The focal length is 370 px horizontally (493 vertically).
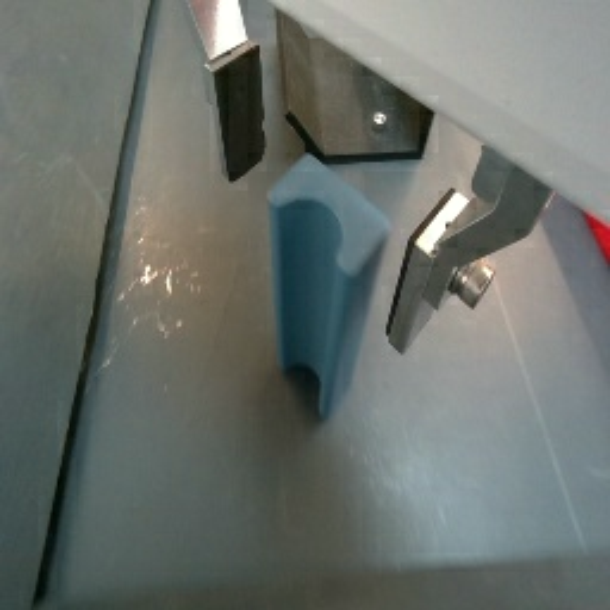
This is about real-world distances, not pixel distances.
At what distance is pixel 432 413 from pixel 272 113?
0.701ft

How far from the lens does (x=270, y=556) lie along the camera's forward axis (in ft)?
0.57

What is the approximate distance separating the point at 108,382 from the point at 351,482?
0.457ft

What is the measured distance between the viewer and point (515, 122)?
0.205 ft

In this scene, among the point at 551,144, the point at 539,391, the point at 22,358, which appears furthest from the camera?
the point at 539,391

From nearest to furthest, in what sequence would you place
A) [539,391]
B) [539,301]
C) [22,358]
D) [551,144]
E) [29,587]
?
[551,144], [29,587], [22,358], [539,391], [539,301]

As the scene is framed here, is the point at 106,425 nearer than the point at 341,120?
Yes

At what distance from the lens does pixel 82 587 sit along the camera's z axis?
16.7 centimetres

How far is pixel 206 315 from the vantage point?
226 millimetres

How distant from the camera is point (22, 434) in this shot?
172 mm

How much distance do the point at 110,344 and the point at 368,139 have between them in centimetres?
20.9

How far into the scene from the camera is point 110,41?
0.980 ft

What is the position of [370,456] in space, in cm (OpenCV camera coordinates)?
(3.8, 5.9, 19.3)

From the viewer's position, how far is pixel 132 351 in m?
0.21

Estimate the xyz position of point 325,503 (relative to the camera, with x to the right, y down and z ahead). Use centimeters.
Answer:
(1.3, 7.4, 18.3)

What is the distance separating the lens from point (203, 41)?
0.411ft

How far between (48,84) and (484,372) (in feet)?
1.01

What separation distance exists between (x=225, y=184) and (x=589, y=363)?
0.25m

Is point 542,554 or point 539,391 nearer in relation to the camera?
point 542,554

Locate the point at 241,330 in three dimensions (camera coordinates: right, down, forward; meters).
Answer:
(-0.034, 0.011, 0.223)

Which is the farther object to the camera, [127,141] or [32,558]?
[127,141]

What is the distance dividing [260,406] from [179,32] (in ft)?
0.96

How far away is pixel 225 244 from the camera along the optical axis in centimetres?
24.8
